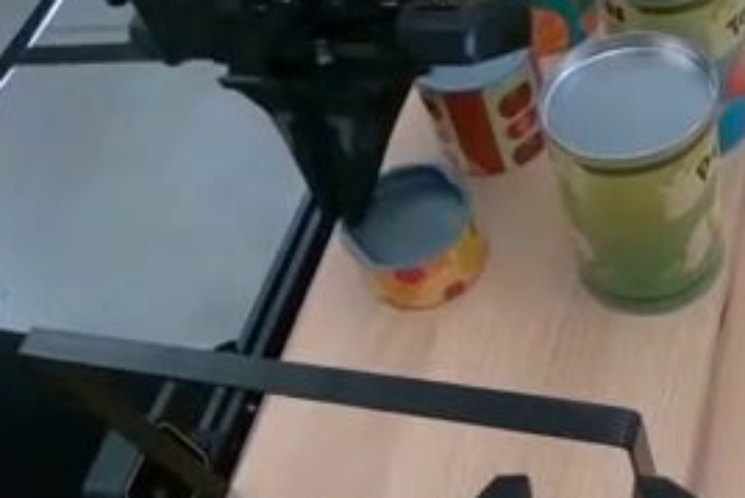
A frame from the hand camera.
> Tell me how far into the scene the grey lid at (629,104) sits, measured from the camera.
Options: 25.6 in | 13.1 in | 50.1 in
13.1 in
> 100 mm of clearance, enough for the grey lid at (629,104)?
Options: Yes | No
Yes
